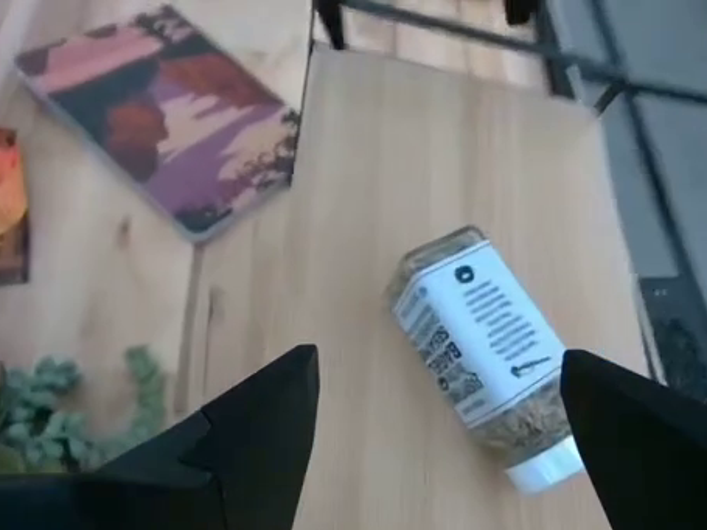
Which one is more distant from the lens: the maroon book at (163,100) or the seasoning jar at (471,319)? Farther: the maroon book
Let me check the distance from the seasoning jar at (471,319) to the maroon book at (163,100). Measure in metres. They're about 0.365 m apart.
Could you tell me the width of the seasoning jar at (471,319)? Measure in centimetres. About 5.4 cm, judging by the image.
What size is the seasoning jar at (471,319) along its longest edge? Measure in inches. It comes to about 4.3 in.
